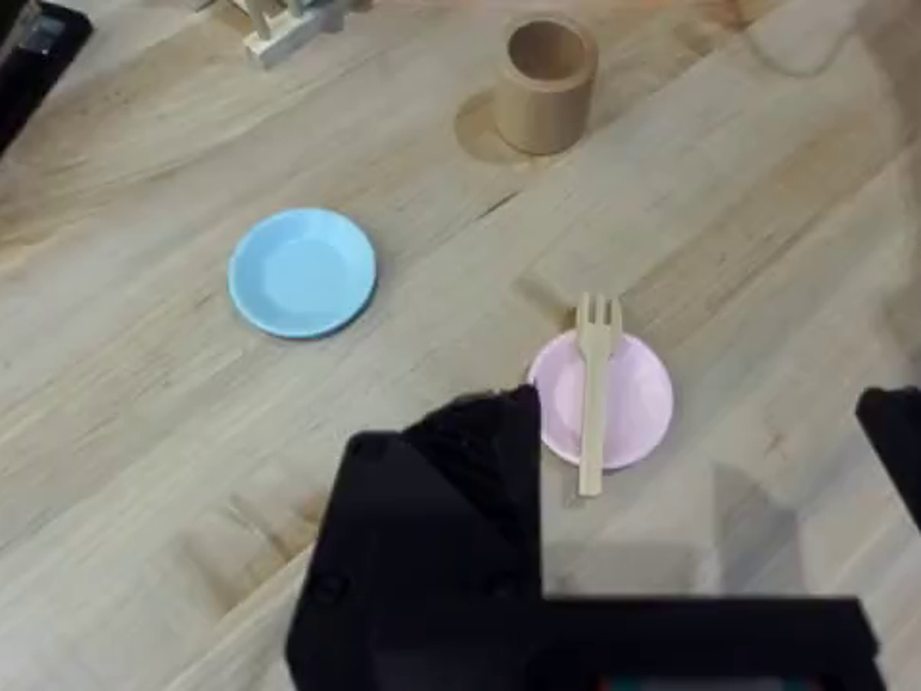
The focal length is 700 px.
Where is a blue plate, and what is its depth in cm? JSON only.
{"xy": [304, 273], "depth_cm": 39.3}
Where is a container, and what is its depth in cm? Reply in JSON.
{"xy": [549, 85], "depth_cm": 38.6}
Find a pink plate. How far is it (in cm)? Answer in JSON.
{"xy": [630, 402], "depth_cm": 37.8}
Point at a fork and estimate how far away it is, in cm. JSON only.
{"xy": [593, 392], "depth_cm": 37.4}
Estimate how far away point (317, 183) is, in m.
0.418
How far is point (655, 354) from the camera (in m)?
0.396
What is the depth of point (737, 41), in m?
0.482
